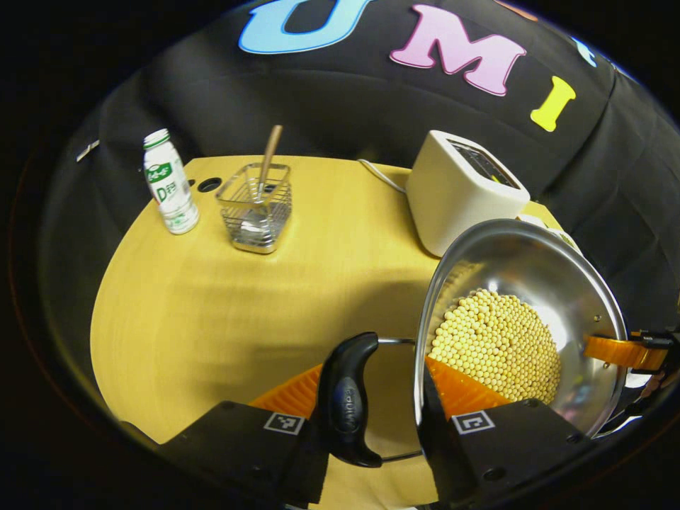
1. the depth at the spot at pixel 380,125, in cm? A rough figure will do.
53 cm
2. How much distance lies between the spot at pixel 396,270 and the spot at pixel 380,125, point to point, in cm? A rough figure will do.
47 cm
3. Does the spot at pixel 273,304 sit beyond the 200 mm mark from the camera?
Yes
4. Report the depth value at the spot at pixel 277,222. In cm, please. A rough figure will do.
32 cm
